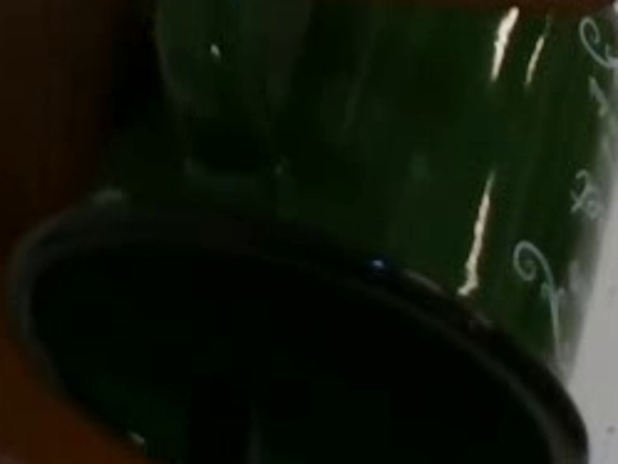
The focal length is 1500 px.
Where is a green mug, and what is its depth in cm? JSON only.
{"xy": [341, 227], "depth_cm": 19.3}
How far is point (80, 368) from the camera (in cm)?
25.1
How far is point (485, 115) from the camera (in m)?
0.208
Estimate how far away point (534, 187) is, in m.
0.210
